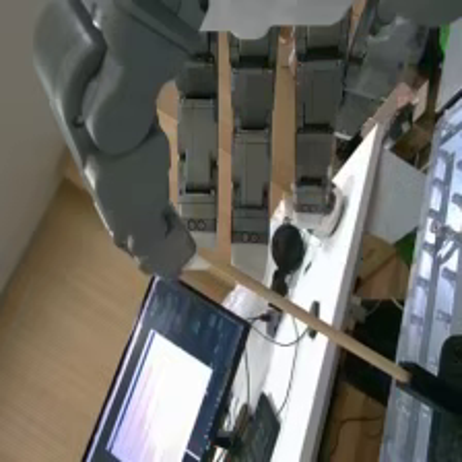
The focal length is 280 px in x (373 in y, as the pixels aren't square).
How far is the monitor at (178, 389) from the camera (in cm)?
80.7
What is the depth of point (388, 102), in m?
1.923
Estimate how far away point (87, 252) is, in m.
2.449
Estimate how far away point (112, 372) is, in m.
2.297
